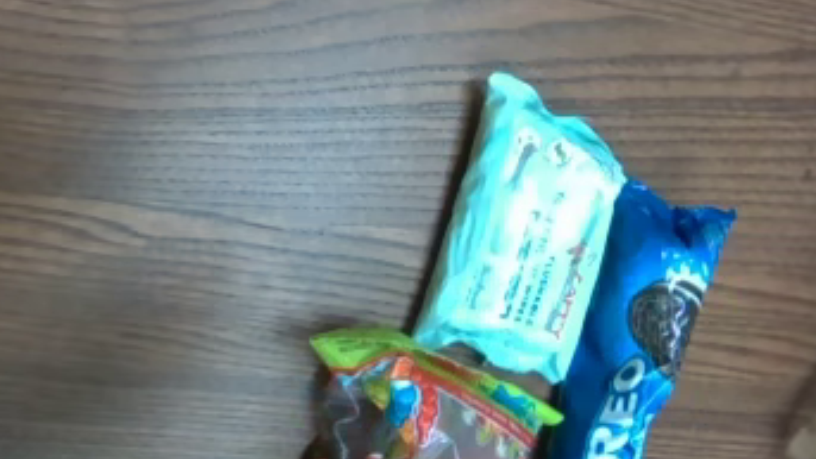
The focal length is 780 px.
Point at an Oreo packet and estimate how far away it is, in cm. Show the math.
Location: (667, 236)
Edge pixels: (568, 376), (667, 401)
Span in the image = sqrt((667 - 568)^2 + (401 - 376)^2) = 102 px
Real span: about 4.4 cm
Depth = focal length * real span / span in the image = 780 * 4.4 / 102 = 33.6 cm
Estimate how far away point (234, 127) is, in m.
0.34
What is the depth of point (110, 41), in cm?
33.0
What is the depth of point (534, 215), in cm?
33.8
